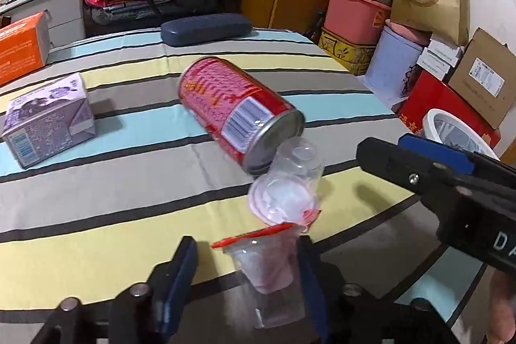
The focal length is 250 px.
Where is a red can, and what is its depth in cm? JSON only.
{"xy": [236, 110], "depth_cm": 13.6}
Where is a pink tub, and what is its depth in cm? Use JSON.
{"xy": [353, 13], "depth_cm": 69.2}
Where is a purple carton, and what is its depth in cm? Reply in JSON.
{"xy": [51, 120], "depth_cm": 12.6}
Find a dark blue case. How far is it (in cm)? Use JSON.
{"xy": [206, 28], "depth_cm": 28.4}
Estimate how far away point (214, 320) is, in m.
0.103
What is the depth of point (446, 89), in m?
0.609
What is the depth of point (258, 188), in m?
0.156
